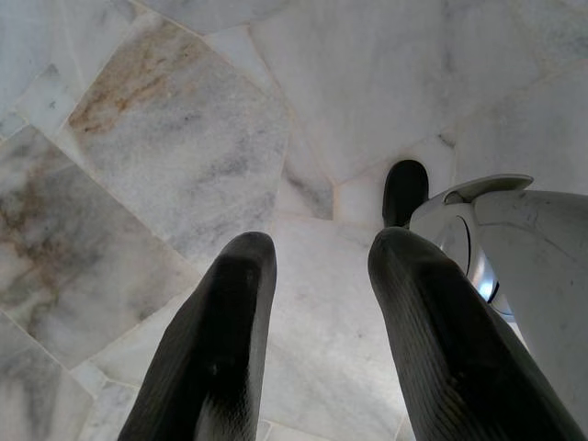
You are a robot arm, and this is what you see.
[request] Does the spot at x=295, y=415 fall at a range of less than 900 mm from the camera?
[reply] Yes.
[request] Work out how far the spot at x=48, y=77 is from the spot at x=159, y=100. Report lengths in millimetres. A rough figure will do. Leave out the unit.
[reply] 217
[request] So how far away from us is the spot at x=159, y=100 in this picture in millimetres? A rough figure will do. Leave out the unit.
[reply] 672
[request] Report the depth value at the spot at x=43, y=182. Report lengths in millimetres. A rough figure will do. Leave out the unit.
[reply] 704
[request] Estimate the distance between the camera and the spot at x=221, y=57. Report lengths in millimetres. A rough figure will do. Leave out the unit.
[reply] 657
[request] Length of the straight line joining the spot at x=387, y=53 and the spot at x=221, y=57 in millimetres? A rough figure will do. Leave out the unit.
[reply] 288
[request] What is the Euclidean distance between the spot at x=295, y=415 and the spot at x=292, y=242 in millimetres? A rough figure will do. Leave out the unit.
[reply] 325
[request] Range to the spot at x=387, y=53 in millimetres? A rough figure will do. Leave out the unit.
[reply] 640
